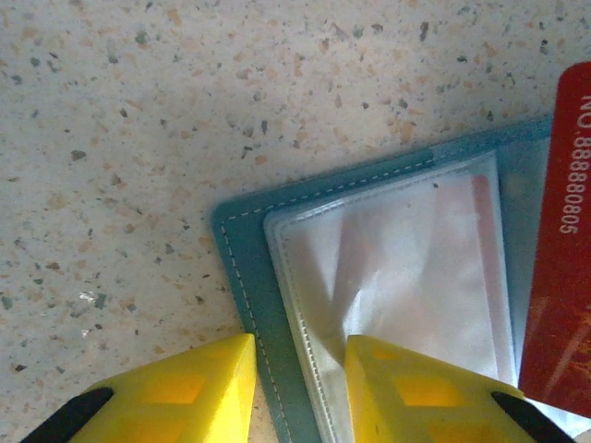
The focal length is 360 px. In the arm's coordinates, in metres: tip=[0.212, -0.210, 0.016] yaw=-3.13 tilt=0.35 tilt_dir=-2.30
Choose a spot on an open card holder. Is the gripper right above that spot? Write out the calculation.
Open card holder: pixel (245, 277)
Where the gripper would land: (296, 343)
Gap right in the image ≈ -0.013 m
Gap up in the image ≈ 0.019 m
Image right, in the arm's axes = (cos(yaw), sin(yaw)) = (cos(-3.13), sin(-3.13)) = (-1.000, -0.012)
Image up, in the arm's axes = (-sin(yaw), cos(yaw)) = (0.012, -1.000)
Move = gap right * image right + gap up * image up = -0.013 * (-1.000, -0.012) + 0.019 * (0.012, -1.000) = (0.013, -0.019) m
New position = tip + move = (0.212, -0.210) + (0.013, -0.019) = (0.225, -0.229) m
Length of the move = sqrt(0.013^2 + (-0.019)^2) = 0.023 m
Lined up (within 0.02 m)? 0.023 >= 0.02, so no
